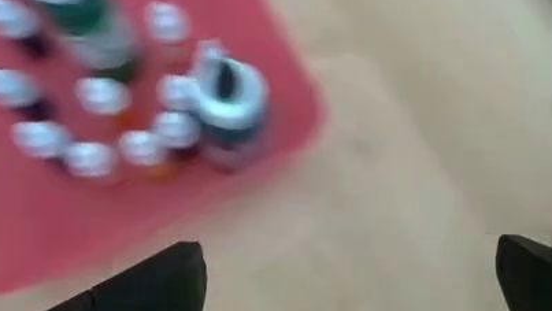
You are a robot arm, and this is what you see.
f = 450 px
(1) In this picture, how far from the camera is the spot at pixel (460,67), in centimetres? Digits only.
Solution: 30.2
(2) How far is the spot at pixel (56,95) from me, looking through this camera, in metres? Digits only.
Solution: 0.291
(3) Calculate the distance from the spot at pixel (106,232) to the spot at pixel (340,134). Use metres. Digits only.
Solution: 0.155
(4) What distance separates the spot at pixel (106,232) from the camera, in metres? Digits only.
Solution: 0.267
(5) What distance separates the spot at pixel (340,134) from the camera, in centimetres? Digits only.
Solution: 28.7
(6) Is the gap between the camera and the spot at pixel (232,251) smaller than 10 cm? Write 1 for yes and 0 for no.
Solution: 0
